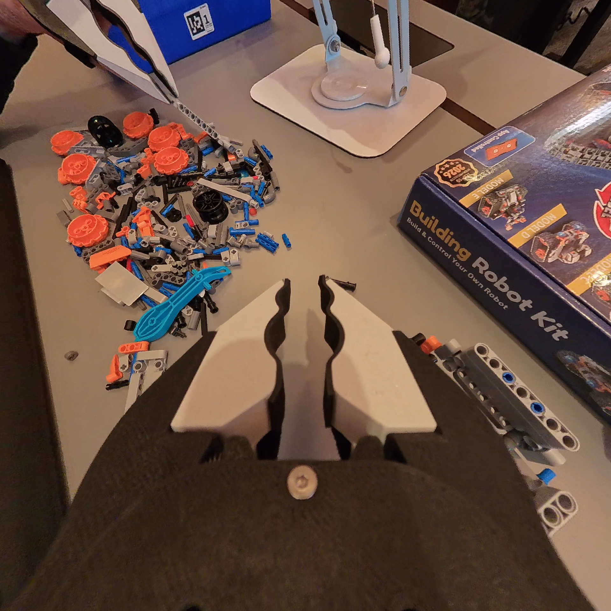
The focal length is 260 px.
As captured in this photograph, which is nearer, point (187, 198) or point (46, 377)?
point (46, 377)

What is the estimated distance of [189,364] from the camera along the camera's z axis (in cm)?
7.9

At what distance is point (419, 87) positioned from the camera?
0.333m

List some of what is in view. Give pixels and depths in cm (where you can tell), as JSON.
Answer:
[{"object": "part-built grey assembly", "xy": [506, 393], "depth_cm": 12.7}, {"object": "beam", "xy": [198, 119], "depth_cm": 28.9}, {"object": "blue bin", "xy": [205, 23], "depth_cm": 39.6}, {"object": "dark blue kit box", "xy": [529, 238], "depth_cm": 17.0}, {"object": "small black pin", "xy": [344, 283]}]

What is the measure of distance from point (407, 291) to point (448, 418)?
0.568 ft

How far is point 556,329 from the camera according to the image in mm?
167

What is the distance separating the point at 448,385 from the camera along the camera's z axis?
74mm

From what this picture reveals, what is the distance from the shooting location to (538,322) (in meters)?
0.175

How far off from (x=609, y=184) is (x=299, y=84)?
1.181 ft

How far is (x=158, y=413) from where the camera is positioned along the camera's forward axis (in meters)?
0.065

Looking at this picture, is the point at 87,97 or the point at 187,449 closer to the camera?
the point at 187,449

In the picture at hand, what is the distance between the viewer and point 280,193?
283 mm

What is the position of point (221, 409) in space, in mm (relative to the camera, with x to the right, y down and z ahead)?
(-22, 27, 67)

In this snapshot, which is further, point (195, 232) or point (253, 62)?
point (253, 62)

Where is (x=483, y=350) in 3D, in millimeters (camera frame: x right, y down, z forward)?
(93, 23, 134)

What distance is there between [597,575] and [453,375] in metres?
0.131

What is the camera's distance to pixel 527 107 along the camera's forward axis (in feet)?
1.012

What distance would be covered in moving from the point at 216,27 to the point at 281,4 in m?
0.155
